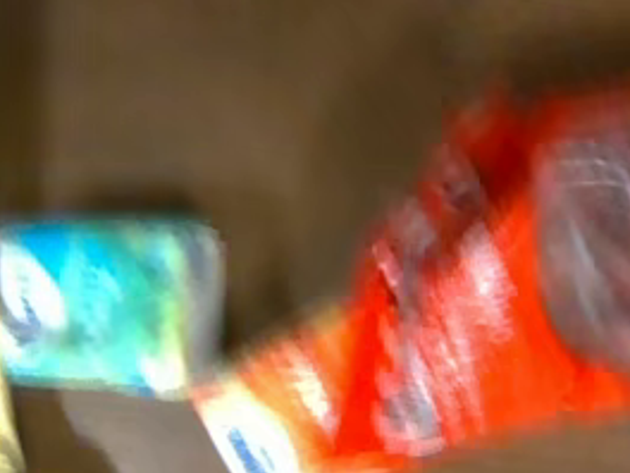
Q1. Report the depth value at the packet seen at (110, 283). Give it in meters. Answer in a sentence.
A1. The packet seen at (110, 283) is at a depth of 0.253 meters.

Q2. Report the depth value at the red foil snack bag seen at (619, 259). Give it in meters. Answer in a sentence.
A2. The red foil snack bag seen at (619, 259) is at a depth of 0.200 meters.

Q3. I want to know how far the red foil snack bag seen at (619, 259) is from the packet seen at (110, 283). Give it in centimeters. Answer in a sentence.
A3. The distance from the red foil snack bag seen at (619, 259) to the packet seen at (110, 283) is 16.3 centimeters.

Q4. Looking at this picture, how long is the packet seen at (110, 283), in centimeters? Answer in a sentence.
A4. Tip to tip, the packet seen at (110, 283) measures about 7.8 centimeters.

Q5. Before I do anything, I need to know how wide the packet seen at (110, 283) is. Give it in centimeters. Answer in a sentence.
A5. A gripper closing on the packet seen at (110, 283) needs an opening of about 5.5 centimeters.

